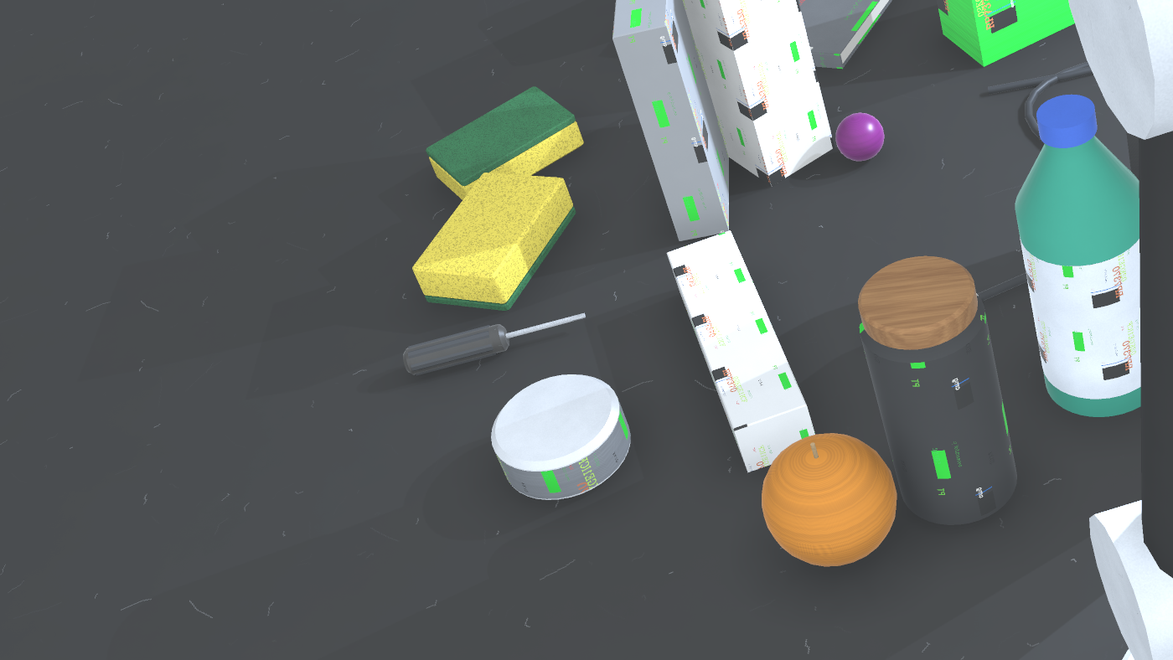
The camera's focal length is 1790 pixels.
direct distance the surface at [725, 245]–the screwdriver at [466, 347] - 0.19 m
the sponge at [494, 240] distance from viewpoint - 1.29 m
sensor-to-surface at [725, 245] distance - 1.21 m
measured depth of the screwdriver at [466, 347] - 1.24 m
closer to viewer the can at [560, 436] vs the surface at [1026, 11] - the can at [560, 436]
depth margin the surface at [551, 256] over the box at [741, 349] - 0.20 m
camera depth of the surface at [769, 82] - 1.26 m
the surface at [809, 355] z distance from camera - 1.16 m
